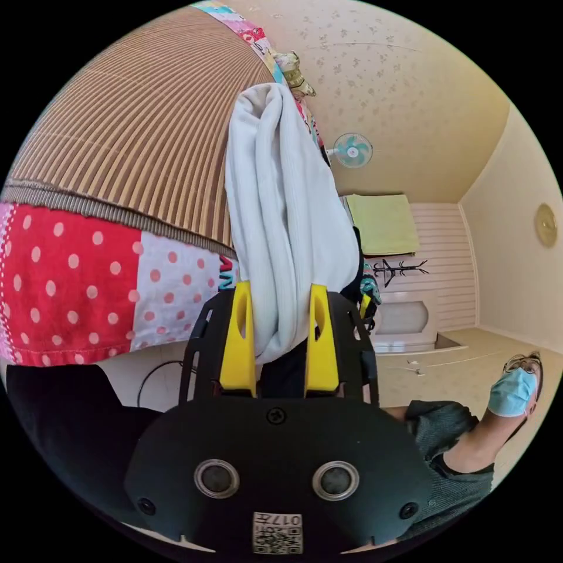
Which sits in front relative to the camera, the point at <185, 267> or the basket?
no basket visible
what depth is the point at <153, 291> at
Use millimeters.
106 millimeters
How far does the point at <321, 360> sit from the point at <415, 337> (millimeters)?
2946 millimeters
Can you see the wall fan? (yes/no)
yes
